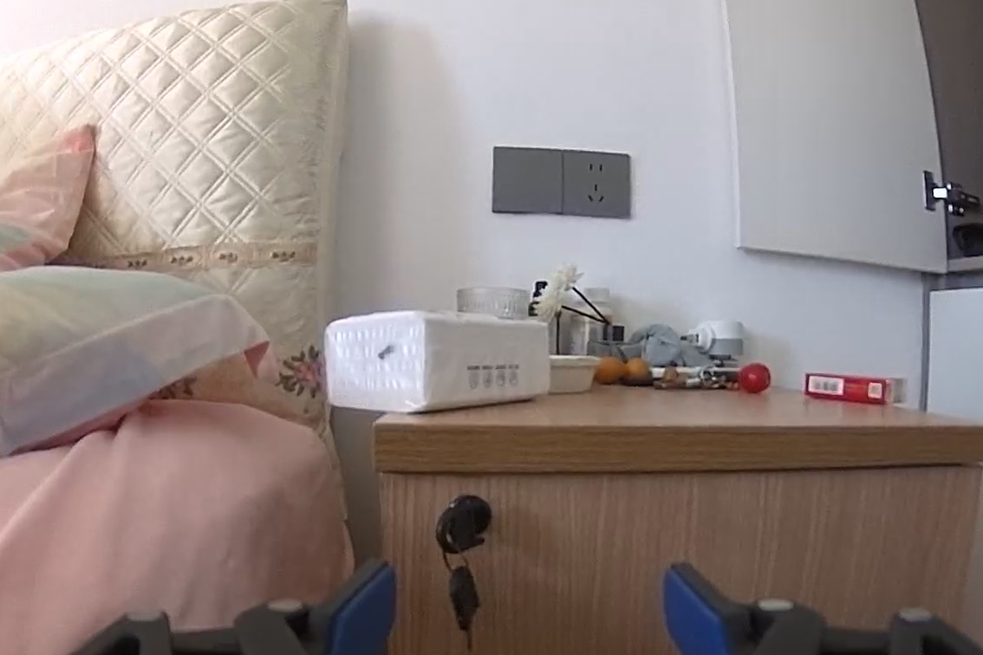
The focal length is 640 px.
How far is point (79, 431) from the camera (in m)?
0.312
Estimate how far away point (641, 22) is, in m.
0.723
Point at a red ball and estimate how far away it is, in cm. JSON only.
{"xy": [756, 378], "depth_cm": 57.1}
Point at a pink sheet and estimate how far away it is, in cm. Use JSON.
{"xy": [197, 511], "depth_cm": 30.9}
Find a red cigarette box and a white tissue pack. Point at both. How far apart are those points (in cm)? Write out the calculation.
Red cigarette box: pixel (828, 385), depth: about 52.4 cm
White tissue pack: pixel (404, 359), depth: about 35.6 cm
Difference in the image plane: about 33.0 cm
Depth difference = 52.4 - 35.6 = 16.8 cm
Total distance = sqrt(difference in the image plane^2 + depth difference^2) = sqrt(33.0^2 + 16.8^2) = 37.0 cm
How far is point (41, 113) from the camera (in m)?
0.536
